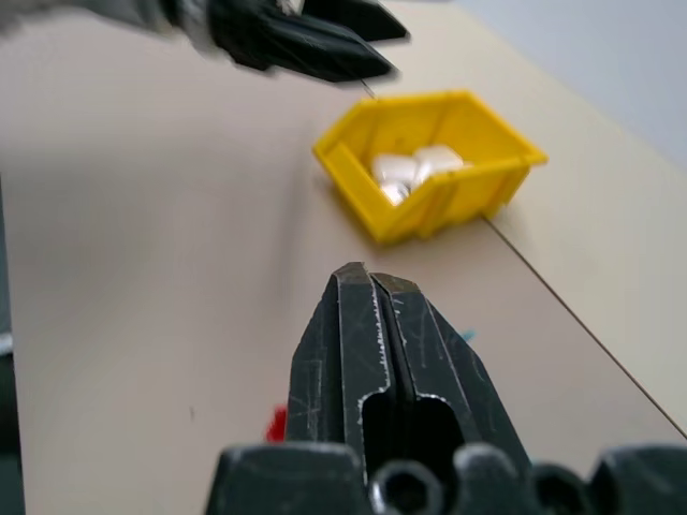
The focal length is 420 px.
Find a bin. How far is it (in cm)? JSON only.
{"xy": [394, 123], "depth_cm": 38.9}
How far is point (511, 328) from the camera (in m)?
0.335
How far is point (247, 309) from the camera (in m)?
0.300
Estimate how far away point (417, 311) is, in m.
0.072
